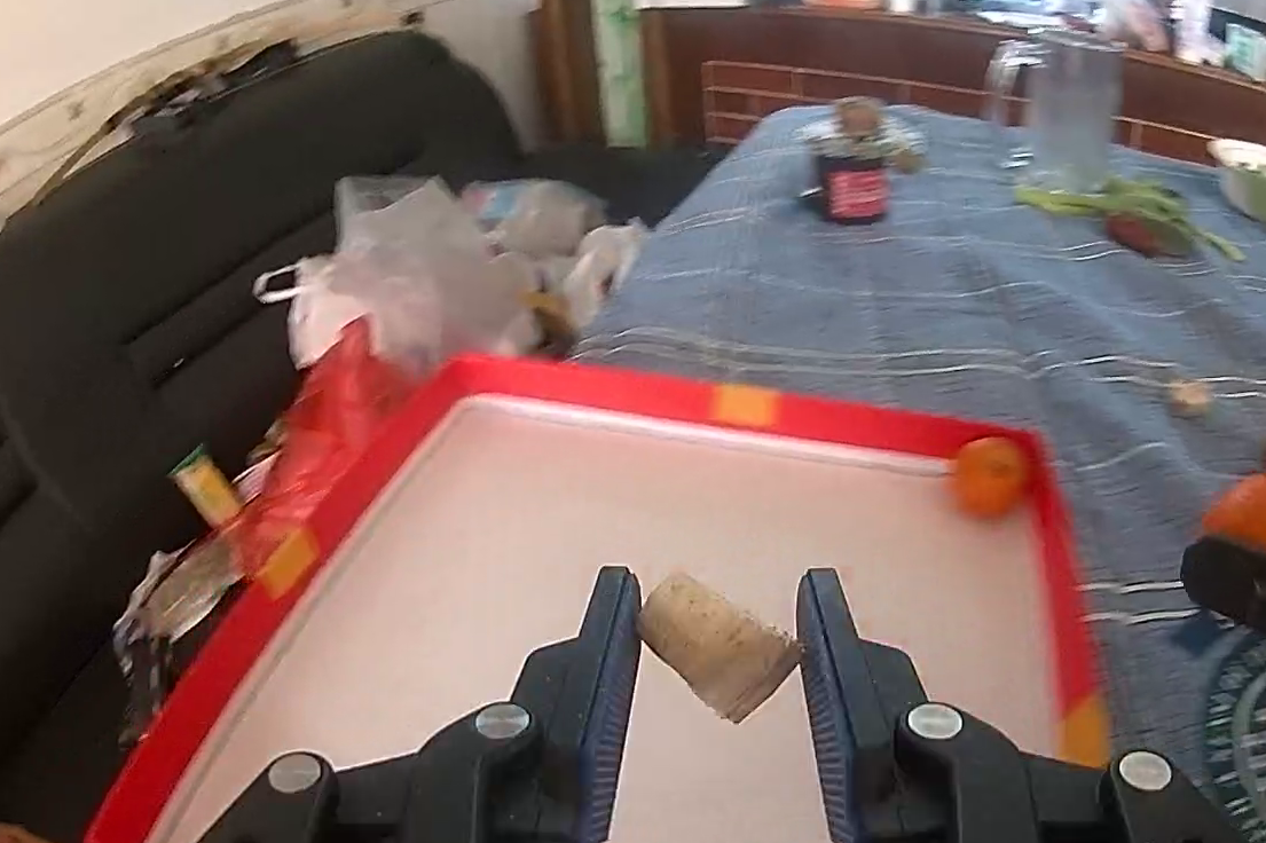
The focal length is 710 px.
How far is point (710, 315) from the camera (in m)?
0.388
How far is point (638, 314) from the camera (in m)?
0.386
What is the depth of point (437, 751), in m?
0.071
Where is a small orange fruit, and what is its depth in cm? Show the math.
Pixel: (989, 475)
Edge pixels: (989, 436), (989, 518)
Span in pixels = 518 - 436 = 82 px
Actual span: about 3.1 cm
Depth = focal length * actual span / span in pixels = 710 * 3.1 / 82 = 26.8 cm
